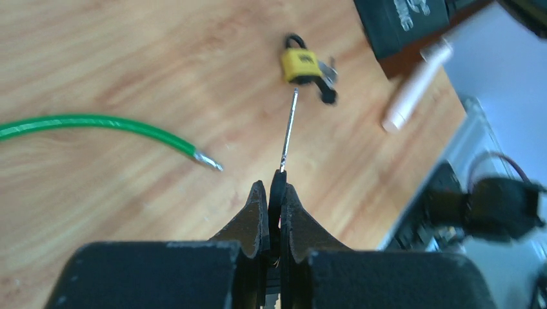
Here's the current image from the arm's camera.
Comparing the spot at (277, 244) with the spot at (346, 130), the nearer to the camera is the spot at (277, 244).
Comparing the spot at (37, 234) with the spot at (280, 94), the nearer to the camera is the spot at (37, 234).
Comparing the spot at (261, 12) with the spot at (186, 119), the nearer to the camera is the spot at (186, 119).
